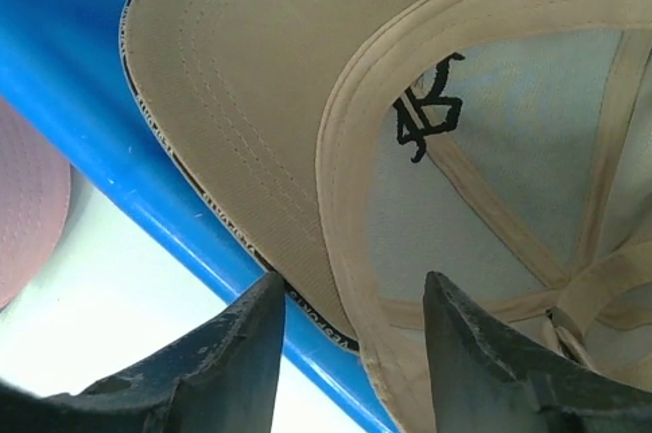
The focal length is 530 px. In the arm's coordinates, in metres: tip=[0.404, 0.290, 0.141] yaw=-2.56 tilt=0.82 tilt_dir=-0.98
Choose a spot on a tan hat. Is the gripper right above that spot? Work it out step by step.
Tan hat: at (519, 97)
Going straight down, the gripper lands at: (353, 275)
Gap right in the image ~ 0.068 m
Gap up in the image ~ 0.063 m
Image right, in the arm's axes = (cos(yaw), sin(yaw)) = (cos(-2.56), sin(-2.56)) = (-0.836, -0.549)
Image up, in the arm's axes = (-sin(yaw), cos(yaw)) = (0.549, -0.836)
Move = gap right * image right + gap up * image up = 0.068 * (-0.836, -0.549) + 0.063 * (0.549, -0.836) = (-0.022, -0.090) m
New position = tip + move = (0.404, 0.290) + (-0.022, -0.090) = (0.382, 0.200) m
Distance to move = sqrt((-0.022)**2 + (-0.090)**2) = 0.093 m
Lined up (within 0.02 m)? 0.093 >= 0.02, so no
